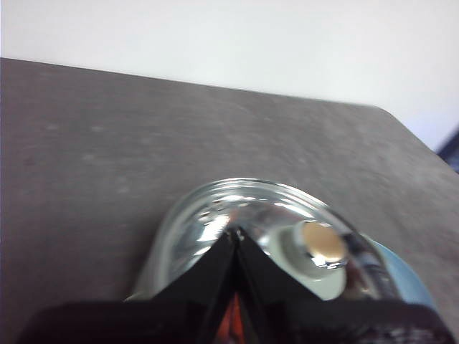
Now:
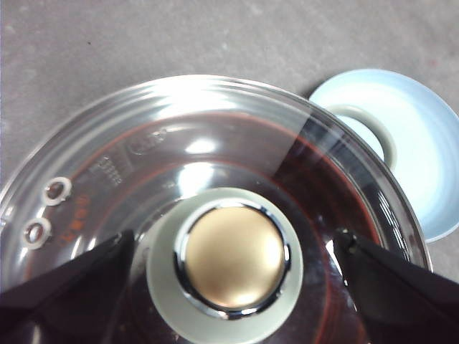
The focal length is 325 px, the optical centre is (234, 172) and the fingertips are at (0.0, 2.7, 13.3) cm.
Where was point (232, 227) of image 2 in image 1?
[321, 230]
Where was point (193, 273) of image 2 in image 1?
[307, 243]
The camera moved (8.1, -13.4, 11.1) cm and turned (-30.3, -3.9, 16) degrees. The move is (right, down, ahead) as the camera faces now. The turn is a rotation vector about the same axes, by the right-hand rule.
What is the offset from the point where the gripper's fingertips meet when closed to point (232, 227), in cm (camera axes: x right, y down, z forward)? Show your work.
In image 1: (321, 230)
Lens distortion: small
Corrected for the turn = (321, 230) rotated by (30.3, 3.9, -16) degrees = (341, 21)
Disparity in y = 21 - 227 = -206 px
Pixels from centre = 21 - 172 = -151 px
Depth = (focal length * move down - pixels from centre * move ahead) / disparity = (325 * (-13.4) - (-151) * 11.1) / (-206) = (-4355 - (-1676.1)) / (-206) = -2678.9 / (-206) = 13.0 cm
Right of the camera = (x - centre x) * depth / focal length = (232 - 234) * 13.0 / 325 = -0.1 cm
Down from the camera = (y - centre y) * depth / focal length = (227 - 172) * 13.0 / 325 = 2.2 cm
Offset = (right, down, depth) - fingertips = (-0.1, 2.2, 13.0) - (0.0, 2.7, 13.3) = (-0.1, -0.5, -0.3) cm
Between the fingers? yes
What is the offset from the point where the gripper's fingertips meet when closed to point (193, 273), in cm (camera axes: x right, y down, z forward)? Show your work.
In image 1: (307, 243)
Lens distortion: small
Corrected for the turn = (307, 243) rotated by (30.3, 3.9, -16) degrees = (327, 40)
Disparity in y = 40 - 273 = -233 px
Pixels from centre = 40 - 172 = -132 px
Depth = (focal length * move down - pixels from centre * move ahead) / disparity = (325 * (-13.4) - (-132) * 11.1) / (-233) = (-4355 - (-1465.2)) / (-233) = -2889.8 / (-233) = 12.4 cm
Right of the camera = (x - centre x) * depth / focal length = (193 - 234) * 12.4 / 325 = -1.6 cm
Down from the camera = (y - centre y) * depth / focal length = (273 - 172) * 12.4 / 325 = 3.9 cm
Offset = (right, down, depth) - fingertips = (-1.6, 3.9, 12.4) - (0.0, 2.7, 13.3) = (-1.6, 1.2, -0.9) cm
Between the fingers? yes
